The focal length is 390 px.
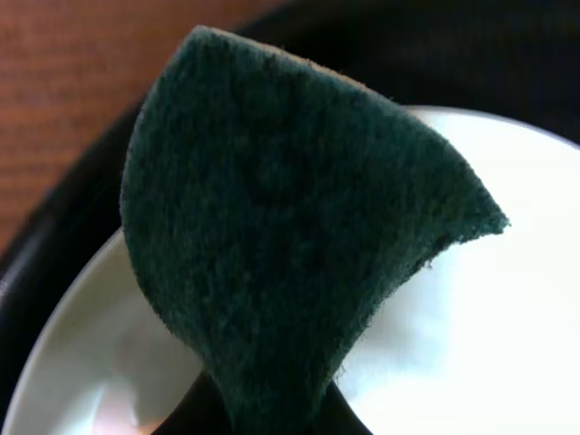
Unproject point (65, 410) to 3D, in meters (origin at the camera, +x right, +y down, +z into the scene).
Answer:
(-0.057, 0.049, 0.096)

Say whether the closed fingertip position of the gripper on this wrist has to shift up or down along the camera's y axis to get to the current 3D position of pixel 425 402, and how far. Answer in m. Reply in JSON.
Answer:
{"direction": "down", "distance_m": 0.019}

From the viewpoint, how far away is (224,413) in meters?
0.063

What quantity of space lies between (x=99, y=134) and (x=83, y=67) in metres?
0.019

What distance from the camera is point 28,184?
0.102 m

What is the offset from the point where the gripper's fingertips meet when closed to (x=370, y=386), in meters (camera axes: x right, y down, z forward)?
(0.030, 0.014, 0.017)

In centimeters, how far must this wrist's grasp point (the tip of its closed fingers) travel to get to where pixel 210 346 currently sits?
3.0

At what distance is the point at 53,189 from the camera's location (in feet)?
0.331

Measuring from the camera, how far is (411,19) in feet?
0.362

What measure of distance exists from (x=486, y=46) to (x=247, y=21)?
0.226 ft

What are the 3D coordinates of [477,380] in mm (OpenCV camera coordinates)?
(54, 47, 116)

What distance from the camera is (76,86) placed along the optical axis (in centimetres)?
10.3

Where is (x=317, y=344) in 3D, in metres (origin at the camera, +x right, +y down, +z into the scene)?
(0.005, 0.022, 0.067)

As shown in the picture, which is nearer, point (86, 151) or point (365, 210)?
point (365, 210)

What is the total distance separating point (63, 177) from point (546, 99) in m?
0.139

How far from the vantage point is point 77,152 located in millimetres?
104

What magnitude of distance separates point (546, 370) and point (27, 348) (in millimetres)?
143

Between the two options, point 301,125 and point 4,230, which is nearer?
point 301,125

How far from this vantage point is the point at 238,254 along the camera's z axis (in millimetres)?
65

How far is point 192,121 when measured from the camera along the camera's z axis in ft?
0.212

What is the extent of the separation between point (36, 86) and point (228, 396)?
95mm

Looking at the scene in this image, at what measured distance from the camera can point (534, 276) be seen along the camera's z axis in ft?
0.385

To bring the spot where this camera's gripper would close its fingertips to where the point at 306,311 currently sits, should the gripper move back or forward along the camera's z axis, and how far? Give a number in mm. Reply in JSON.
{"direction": "back", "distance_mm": 29}

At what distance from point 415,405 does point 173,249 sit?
0.088m

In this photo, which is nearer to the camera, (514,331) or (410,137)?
(410,137)
